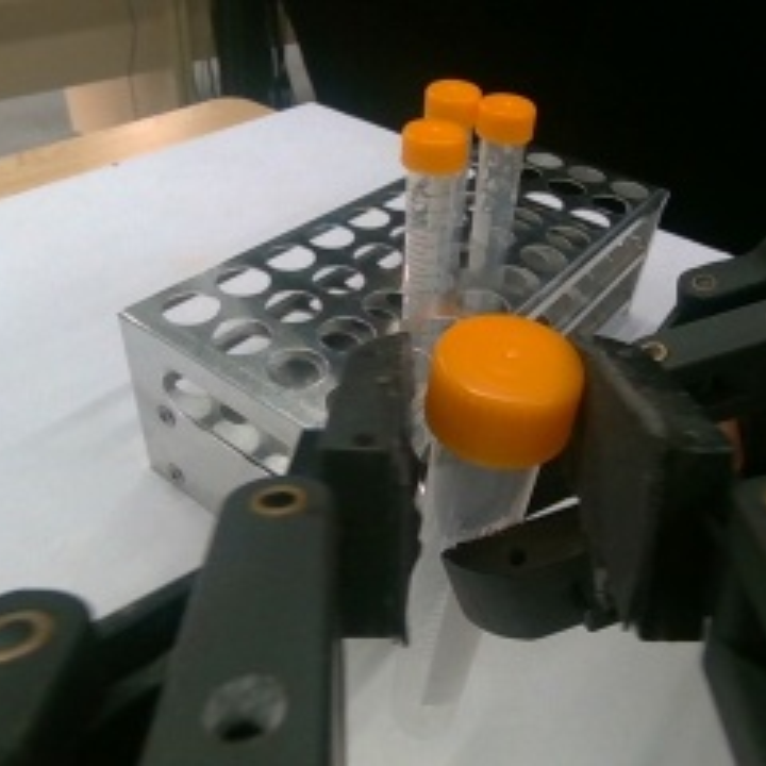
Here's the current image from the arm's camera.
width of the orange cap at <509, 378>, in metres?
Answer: 0.021
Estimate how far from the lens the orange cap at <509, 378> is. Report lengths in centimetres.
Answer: 9.7
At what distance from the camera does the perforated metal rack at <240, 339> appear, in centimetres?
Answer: 21.8
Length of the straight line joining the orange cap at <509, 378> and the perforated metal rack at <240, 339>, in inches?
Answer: 5.5
